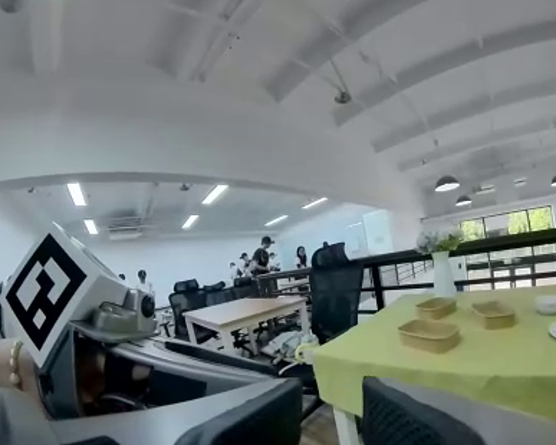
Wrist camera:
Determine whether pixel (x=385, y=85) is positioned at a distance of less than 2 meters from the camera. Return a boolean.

False

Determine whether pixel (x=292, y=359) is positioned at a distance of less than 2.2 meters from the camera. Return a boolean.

True

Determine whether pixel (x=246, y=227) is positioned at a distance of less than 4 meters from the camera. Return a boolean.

False

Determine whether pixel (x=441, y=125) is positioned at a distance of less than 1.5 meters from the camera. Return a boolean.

False

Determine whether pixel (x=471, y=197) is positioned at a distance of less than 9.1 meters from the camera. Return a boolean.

True

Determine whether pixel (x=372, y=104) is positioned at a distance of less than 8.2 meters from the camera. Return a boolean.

True

